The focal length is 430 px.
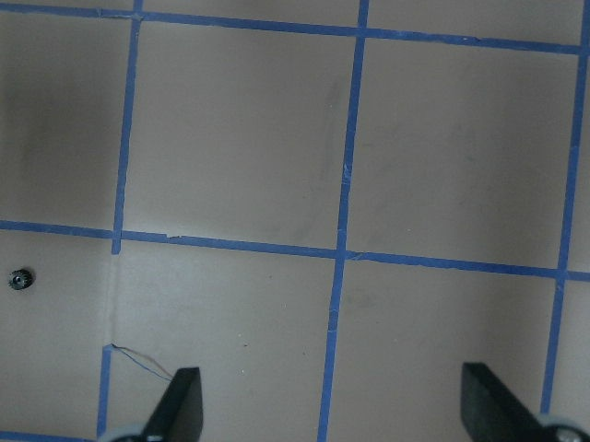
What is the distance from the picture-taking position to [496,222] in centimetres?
46.1

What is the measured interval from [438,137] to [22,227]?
0.47 metres

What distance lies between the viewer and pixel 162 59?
0.46m

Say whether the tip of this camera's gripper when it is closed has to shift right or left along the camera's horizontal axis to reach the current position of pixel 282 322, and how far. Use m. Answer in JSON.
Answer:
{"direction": "left", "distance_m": 0.028}

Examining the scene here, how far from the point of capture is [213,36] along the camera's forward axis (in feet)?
1.51

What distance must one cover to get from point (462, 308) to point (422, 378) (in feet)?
0.29

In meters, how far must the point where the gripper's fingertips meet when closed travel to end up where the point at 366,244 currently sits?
0.31

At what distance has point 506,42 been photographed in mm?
453

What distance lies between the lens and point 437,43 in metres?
0.46

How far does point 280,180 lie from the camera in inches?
18.32

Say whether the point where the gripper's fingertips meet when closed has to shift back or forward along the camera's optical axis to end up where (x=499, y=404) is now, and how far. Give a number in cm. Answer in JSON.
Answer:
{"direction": "back", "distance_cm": 4.3}

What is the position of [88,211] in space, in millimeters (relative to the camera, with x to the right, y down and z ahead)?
(-230, -11, 472)

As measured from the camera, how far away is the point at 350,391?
0.47 meters

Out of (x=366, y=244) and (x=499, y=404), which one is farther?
(x=366, y=244)

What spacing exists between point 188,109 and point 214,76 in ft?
0.15

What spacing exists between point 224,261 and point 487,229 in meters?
0.29

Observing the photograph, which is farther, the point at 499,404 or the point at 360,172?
the point at 360,172

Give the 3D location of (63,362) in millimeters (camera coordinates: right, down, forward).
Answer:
(-263, 159, 480)

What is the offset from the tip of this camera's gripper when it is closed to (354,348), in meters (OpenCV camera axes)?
(0.051, 0.082, 0.310)

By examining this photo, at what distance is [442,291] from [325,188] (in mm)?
169

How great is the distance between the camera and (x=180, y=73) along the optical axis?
464 mm

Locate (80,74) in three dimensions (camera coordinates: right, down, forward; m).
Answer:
(-0.236, -0.161, 0.467)

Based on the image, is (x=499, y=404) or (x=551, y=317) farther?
(x=551, y=317)

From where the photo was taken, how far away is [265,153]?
465 mm

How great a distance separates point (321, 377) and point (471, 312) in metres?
0.18
